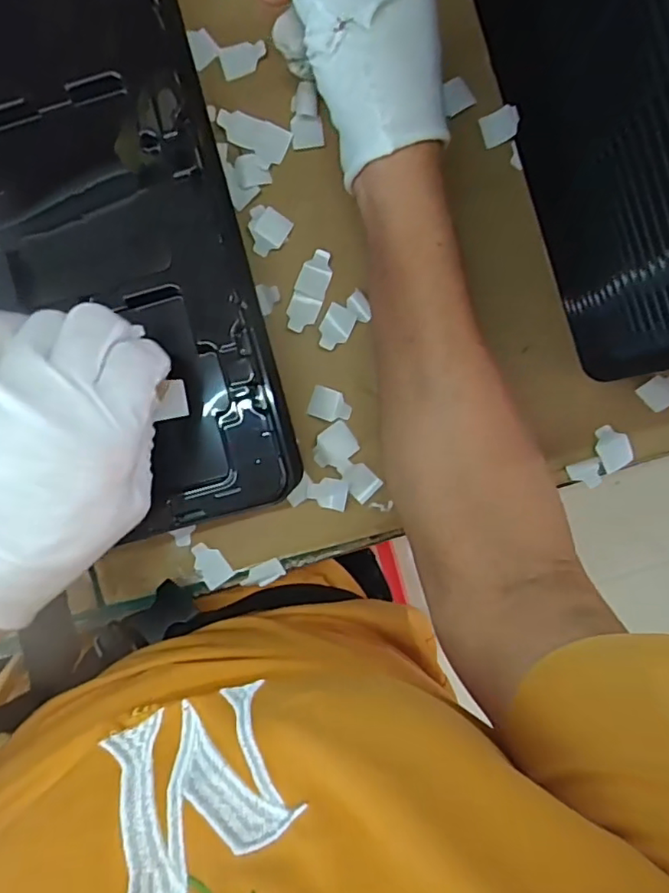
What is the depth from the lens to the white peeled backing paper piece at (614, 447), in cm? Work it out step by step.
Opposite edges: (603, 426), (623, 469)
Real size across the line of sight ≈ 2.6 cm
Size in pixels = sqrt((623 - 603)^2 + (469 - 426)^2) = 47 px
Focal length ≈ 580 px
Distance = focal length * real size / size in pixels = 580 * 2.6 / 47 = 32.1 cm
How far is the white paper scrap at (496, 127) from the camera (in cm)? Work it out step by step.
Opposite edges: (481, 134), (519, 117)
Real size across the line of sight ≈ 2.3 cm
Size in pixels = sqrt((519 - 481)^2 + (134 - 117)^2) = 42 px
Distance = focal length * real size / size in pixels = 580 * 2.3 / 42 = 31.8 cm
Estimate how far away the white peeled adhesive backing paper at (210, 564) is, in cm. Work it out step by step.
Opposite edges: (193, 546), (222, 585)
Real size across the line of sight ≈ 2.9 cm
Size in pixels = sqrt((222 - 193)^2 + (585 - 546)^2) = 49 px
Distance = focal length * real size / size in pixels = 580 * 2.9 / 49 = 34.3 cm
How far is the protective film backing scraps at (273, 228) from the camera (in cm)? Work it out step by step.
Opposite edges: (262, 205), (262, 257)
Real size across the line of sight ≈ 2.9 cm
Size in pixels = 257 - 205 = 52 px
Distance = focal length * real size / size in pixels = 580 * 2.9 / 52 = 32.3 cm
